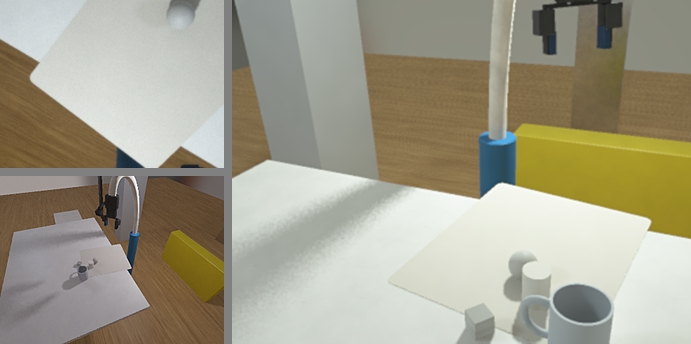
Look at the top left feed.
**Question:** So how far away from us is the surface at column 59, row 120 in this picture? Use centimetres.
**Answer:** about 132.3 cm

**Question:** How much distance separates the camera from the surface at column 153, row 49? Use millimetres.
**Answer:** about 415 mm

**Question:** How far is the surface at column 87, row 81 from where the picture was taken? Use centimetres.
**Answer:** about 43.8 cm

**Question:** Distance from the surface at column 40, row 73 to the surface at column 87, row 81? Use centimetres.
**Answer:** about 8.1 cm

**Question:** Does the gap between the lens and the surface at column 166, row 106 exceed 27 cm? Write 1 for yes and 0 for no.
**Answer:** 1

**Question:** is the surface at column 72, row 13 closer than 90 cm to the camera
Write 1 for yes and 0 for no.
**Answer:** 1

